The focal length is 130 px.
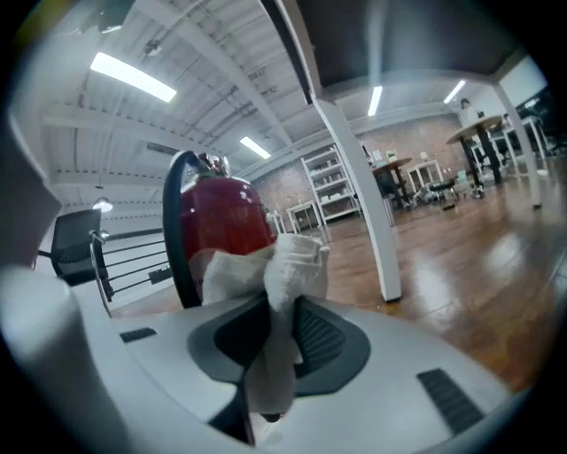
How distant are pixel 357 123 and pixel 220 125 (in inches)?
160.95

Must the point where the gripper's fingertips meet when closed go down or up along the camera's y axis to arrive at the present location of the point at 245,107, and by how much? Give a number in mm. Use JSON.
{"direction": "up", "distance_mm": 2667}

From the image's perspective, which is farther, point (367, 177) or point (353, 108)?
point (353, 108)

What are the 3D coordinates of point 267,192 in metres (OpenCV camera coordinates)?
(-0.581, -1.216, 4.919)

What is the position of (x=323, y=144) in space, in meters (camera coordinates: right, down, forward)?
(1.355, -2.696, 3.998)

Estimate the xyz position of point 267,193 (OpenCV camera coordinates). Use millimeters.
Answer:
(-581, -1183, 4923)

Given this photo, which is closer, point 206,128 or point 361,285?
point 361,285

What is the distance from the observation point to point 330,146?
4.041 meters

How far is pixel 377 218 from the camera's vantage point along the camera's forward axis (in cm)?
31.8

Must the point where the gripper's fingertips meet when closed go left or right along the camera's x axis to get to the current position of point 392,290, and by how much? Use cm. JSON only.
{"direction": "right", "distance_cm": 33.5}

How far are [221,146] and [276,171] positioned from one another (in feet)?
6.936

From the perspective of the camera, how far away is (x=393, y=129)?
3168 mm

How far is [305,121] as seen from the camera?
3366mm

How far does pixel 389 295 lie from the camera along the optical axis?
1.044 feet

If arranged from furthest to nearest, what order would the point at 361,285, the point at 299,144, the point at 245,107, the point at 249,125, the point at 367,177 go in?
the point at 299,144, the point at 249,125, the point at 245,107, the point at 361,285, the point at 367,177

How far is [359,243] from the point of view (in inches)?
39.62

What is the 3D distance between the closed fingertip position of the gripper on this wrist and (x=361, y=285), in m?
0.525

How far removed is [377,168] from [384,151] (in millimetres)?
2853

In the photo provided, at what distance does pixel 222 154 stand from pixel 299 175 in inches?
102.53

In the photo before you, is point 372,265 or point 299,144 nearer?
point 372,265

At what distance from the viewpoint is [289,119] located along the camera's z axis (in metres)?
3.137

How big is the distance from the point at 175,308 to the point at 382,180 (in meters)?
4.140

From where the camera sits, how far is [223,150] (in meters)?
3.552

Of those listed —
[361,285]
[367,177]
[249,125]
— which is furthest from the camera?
[249,125]

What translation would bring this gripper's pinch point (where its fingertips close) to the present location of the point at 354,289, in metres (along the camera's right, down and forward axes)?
(0.293, 0.205, 0.363)

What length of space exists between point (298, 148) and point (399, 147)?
3460mm

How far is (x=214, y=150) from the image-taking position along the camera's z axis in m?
3.370
